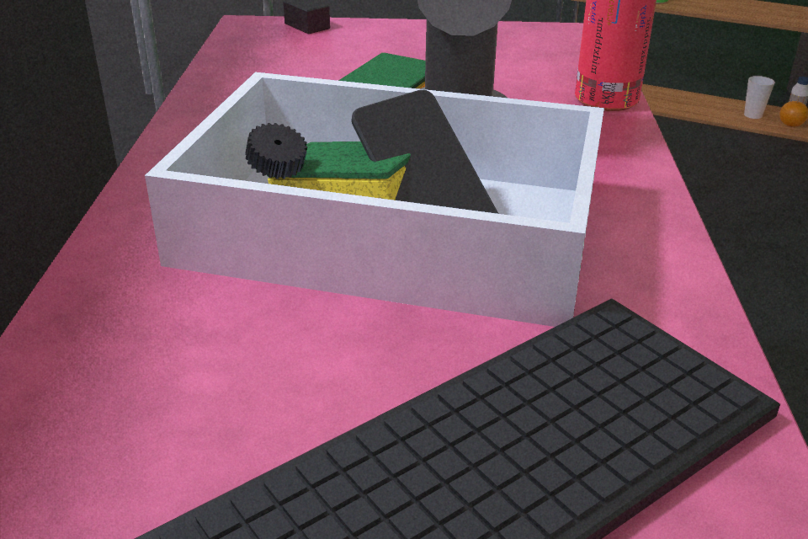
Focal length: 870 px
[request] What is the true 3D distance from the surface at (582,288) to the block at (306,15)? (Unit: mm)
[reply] ~593 millimetres.
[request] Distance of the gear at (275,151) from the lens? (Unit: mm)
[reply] ~645 millimetres.
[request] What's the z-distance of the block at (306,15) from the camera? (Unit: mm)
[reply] ~1057 millimetres.
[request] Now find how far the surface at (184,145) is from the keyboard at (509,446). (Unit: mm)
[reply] ~333 millimetres.
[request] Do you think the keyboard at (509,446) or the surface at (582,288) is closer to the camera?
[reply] The keyboard at (509,446).
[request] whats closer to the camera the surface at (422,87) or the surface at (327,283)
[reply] The surface at (327,283).
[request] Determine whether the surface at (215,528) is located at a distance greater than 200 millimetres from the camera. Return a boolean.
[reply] True
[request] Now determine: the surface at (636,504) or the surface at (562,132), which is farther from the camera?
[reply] The surface at (562,132).
